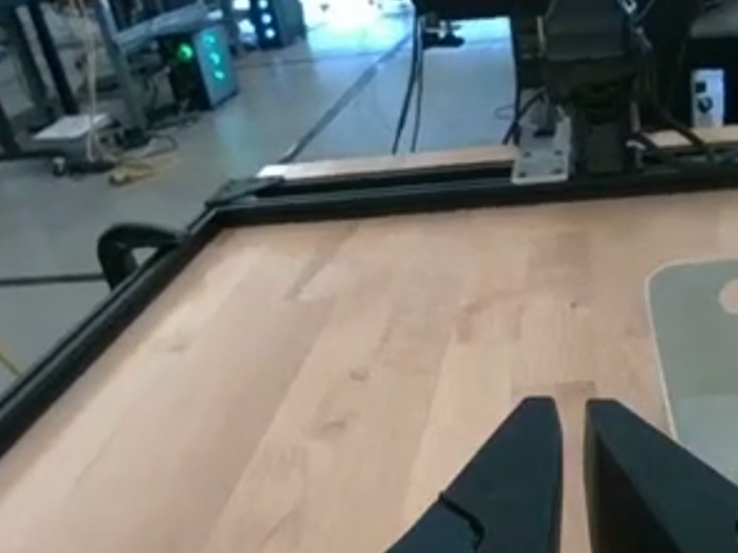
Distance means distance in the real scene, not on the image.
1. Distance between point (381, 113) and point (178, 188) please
0.94 meters
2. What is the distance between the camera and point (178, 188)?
3.54 meters
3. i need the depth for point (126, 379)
0.57 meters
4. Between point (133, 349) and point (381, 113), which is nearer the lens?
Point (133, 349)
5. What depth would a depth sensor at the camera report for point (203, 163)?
3.76 meters
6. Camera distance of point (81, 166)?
4.05 meters
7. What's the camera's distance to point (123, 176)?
3.84 meters
